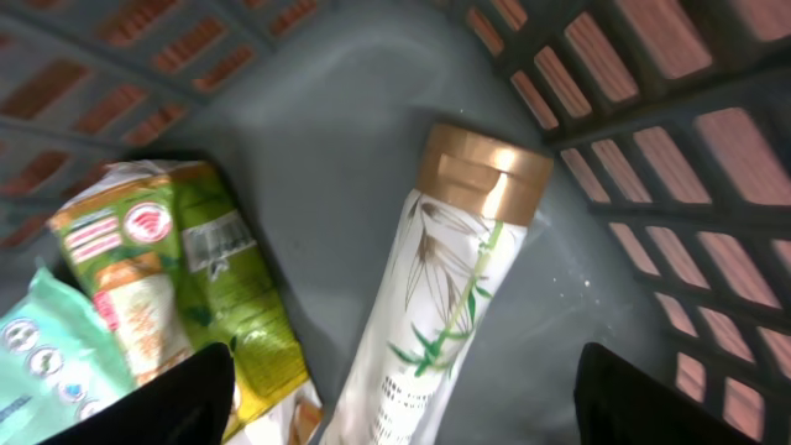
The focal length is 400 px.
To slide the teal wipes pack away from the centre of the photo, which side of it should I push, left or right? right
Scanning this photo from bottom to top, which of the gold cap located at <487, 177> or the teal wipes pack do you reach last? the gold cap
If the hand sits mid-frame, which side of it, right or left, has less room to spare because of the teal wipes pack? left
